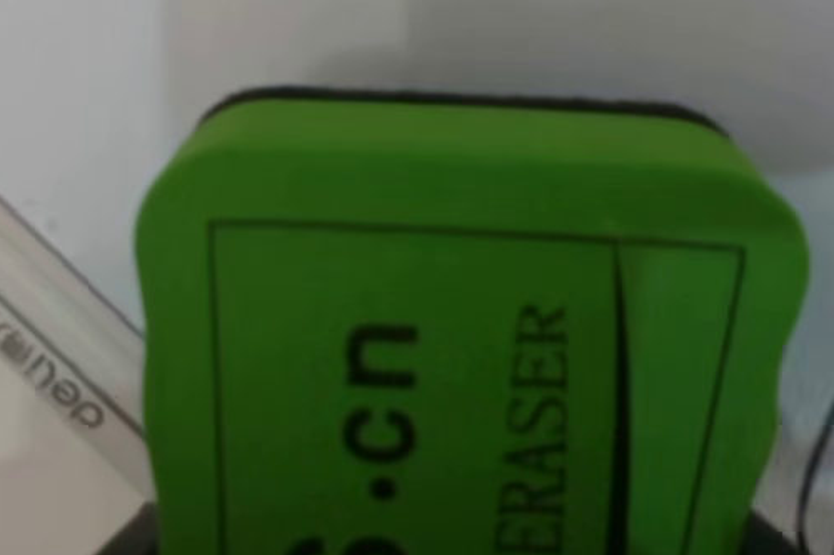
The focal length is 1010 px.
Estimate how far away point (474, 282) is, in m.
0.083
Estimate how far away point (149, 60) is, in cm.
12.9
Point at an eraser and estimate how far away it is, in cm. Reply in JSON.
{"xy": [461, 424], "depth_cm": 8.7}
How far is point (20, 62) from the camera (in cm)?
12.9
